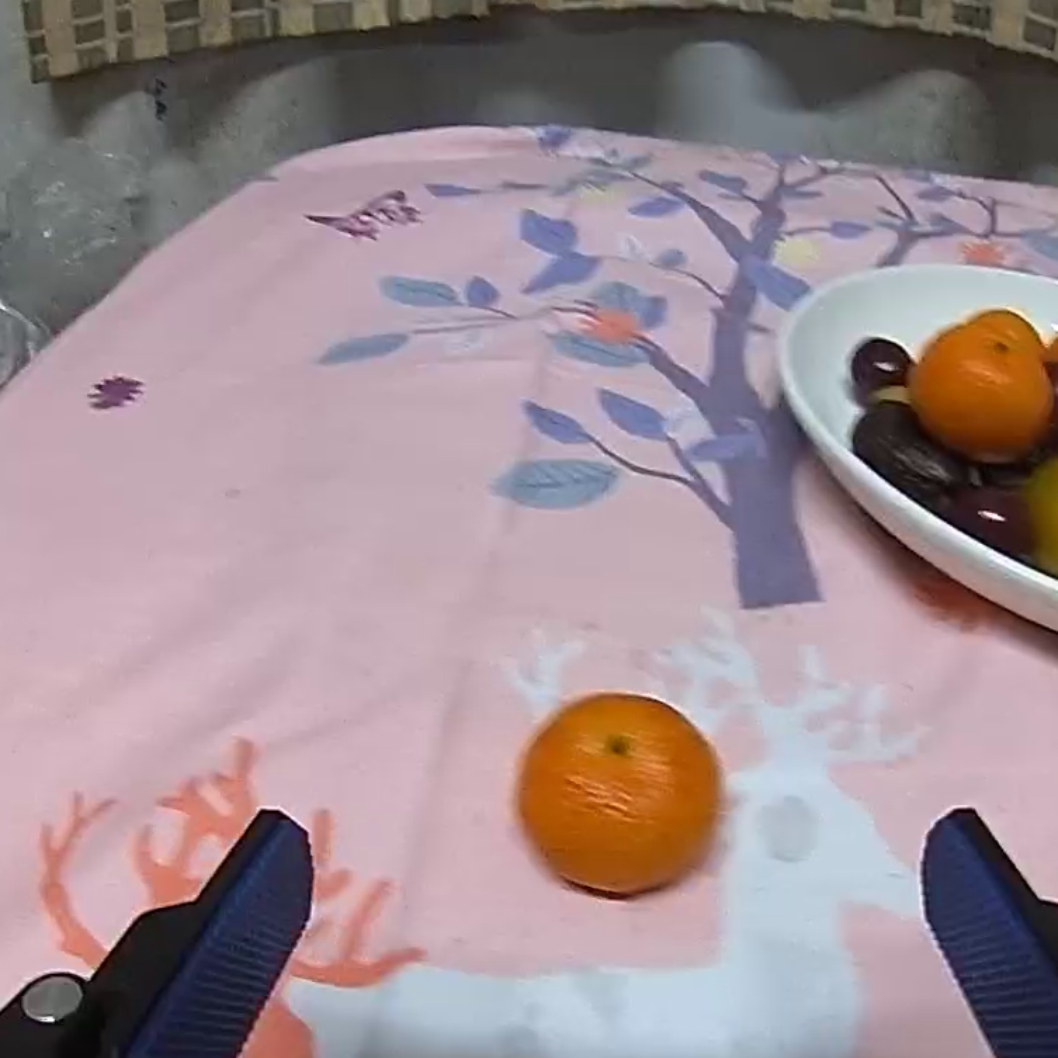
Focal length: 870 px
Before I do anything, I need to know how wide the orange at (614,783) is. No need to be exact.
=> 4 cm
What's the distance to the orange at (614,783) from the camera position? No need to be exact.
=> 17 cm
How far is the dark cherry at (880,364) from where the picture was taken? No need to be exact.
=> 31 cm
